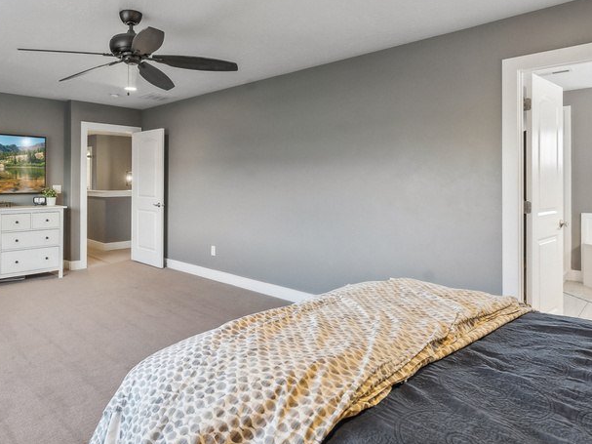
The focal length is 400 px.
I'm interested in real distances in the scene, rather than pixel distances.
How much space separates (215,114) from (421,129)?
267 centimetres

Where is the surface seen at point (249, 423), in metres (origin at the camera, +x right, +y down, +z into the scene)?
(-0.13, 0.48, 1.03)

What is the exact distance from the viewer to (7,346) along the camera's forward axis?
288 centimetres

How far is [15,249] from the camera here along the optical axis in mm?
4539

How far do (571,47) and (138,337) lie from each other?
373 centimetres

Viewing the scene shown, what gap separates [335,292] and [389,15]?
81.3 inches

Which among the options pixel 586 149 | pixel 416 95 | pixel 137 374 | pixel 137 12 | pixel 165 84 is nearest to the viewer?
pixel 137 374

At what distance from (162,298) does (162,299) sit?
0.04 m

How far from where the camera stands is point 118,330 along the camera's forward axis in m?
3.34

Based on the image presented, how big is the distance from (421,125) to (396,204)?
706 mm

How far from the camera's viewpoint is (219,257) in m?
5.24

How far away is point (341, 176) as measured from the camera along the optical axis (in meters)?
4.06

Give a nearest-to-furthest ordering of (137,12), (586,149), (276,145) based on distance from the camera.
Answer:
1. (137,12)
2. (276,145)
3. (586,149)

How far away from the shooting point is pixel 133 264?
5.91 metres

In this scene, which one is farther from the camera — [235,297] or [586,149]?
[586,149]

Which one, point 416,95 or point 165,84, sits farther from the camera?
point 416,95

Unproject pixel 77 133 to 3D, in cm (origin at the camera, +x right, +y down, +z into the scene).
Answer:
(-316, -127, 521)

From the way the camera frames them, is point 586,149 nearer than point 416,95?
No

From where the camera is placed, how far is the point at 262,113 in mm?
4617

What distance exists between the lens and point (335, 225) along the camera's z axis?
4143mm

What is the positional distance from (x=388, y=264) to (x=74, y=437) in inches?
109

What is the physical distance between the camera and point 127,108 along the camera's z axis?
5.88 m

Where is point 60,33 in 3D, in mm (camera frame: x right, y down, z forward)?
(-1865, -1496, 2765)
